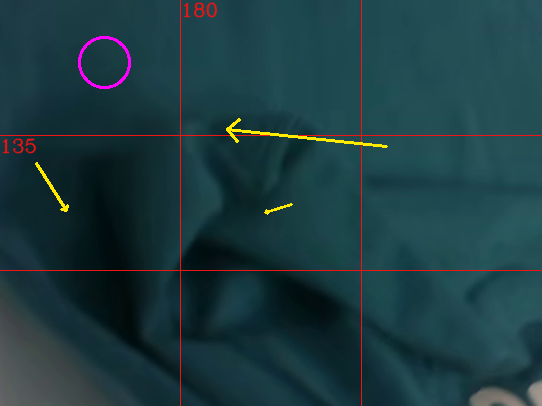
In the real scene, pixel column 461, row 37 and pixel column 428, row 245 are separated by 0.16 m, point to point.
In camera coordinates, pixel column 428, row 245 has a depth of 0.37 m.
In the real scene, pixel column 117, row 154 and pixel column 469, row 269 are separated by 0.20 m, point to point.
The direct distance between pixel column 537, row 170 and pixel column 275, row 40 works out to 0.23 m.
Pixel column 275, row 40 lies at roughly 0.34 m from the camera.
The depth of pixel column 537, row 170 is 0.50 m.
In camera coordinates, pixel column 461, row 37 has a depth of 0.47 m.
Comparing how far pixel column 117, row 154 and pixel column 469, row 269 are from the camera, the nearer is pixel column 117, row 154.
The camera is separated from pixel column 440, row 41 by 0.45 m.
